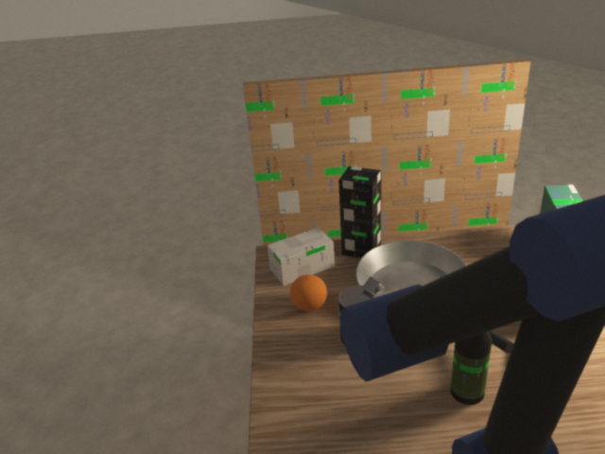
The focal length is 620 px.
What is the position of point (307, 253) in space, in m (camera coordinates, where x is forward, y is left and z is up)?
(1.365, -0.011, -0.059)

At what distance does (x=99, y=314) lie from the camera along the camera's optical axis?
7.519ft

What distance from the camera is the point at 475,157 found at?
1.781 metres

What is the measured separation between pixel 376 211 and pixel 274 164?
475 millimetres

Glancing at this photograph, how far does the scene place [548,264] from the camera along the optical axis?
527mm

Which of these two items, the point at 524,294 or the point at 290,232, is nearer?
the point at 524,294

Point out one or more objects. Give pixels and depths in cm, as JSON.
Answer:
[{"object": "box", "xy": [359, 210], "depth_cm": 136.6}, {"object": "bottle", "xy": [471, 369], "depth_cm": 102.2}]

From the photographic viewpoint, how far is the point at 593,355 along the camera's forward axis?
114.5cm

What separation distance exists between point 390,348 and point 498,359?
527 mm

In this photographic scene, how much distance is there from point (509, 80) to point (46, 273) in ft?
6.279

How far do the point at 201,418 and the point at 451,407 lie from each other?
1004mm

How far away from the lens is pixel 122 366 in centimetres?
206.2

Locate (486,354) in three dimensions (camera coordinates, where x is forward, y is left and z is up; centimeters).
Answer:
(100.9, -30.0, -20.7)

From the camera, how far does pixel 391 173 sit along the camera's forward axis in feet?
5.903

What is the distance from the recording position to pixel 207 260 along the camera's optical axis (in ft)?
8.287

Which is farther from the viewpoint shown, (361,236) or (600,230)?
(361,236)

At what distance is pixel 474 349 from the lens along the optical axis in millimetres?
998
